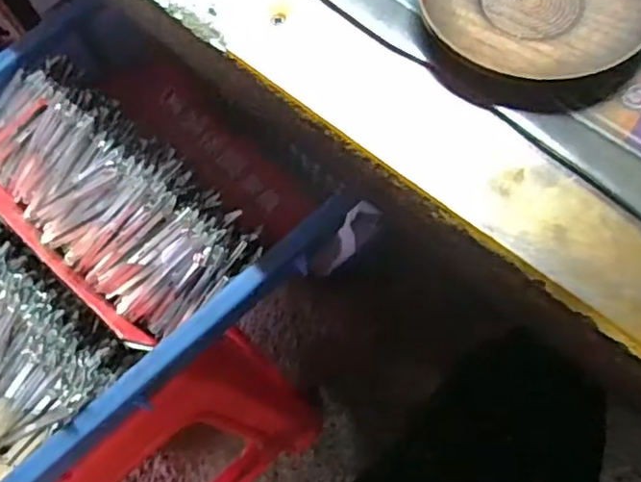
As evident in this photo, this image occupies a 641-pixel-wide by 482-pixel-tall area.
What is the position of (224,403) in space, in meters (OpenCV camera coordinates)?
(-0.085, 0.142, 0.509)

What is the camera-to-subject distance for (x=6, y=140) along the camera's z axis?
0.452 metres

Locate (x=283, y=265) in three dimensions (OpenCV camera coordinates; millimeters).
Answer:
(-26, 16, 389)

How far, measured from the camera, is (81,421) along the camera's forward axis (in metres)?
0.341

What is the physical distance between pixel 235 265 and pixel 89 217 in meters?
0.111

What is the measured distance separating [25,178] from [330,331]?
0.532 m

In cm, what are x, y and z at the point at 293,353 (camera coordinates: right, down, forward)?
(-4.4, 17.1, 88.8)

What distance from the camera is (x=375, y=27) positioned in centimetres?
32.9

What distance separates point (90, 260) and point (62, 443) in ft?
0.418

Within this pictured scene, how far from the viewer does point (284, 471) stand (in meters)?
0.838

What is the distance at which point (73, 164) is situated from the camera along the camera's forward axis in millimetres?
435

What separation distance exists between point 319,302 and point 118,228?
52.4 centimetres

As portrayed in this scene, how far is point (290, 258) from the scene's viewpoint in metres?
0.390

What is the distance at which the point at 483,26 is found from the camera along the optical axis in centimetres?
31.7

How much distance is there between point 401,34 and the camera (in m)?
0.327

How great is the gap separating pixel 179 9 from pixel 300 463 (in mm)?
672

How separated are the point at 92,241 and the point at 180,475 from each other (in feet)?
1.852

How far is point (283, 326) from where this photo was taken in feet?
2.942
